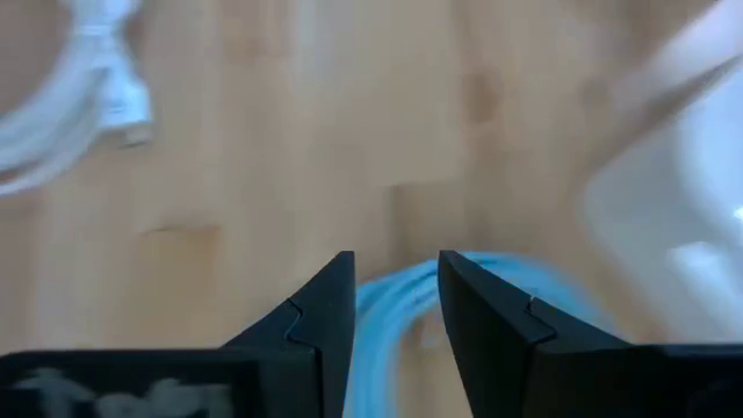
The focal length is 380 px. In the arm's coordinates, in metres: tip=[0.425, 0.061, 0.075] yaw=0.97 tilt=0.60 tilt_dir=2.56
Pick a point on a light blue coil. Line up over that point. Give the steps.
Light blue coil: at (399, 308)
Going straight down, the gripper lands at: (395, 282)
Error right in the image ≈ 0.002 m
Error up in the image ≈ -0.011 m
Image right, in the arm's axes = (cos(yaw), sin(yaw)) = (cos(0.97), sin(0.97)) = (0.565, 0.825)
Image up, in the arm's axes = (-sin(yaw), cos(yaw)) = (-0.825, 0.565)
Move = error right × image right + error up × image up = 0.002 × (0.565, 0.825) + (-0.011) × (-0.825, 0.565) = (0.010, -0.005) m
New position = tip + move = (0.425, 0.061) + (0.010, -0.005) = (0.435, 0.056) m
Length of the move = √(0.010² + (-0.005)²) = 0.011 m
Already lined up (within 0.02 m)? 0.011 < 0.02, so yes
